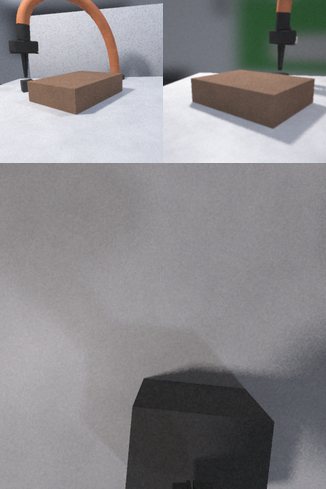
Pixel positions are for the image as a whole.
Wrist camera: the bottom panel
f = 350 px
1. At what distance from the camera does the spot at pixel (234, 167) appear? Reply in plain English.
The photo places the spot at pixel (234, 167) at a depth of 14.8 centimetres.
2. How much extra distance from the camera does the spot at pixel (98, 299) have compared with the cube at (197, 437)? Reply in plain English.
The distance from the camera to the spot at pixel (98, 299) exceeds that to the cube at (197, 437) by 4.2 centimetres.
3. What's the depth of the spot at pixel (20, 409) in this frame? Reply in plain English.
The spot at pixel (20, 409) lies at roughly 15.6 centimetres from the camera.
